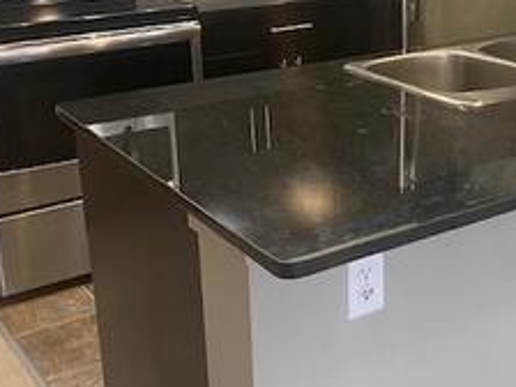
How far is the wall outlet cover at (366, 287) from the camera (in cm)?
145.8
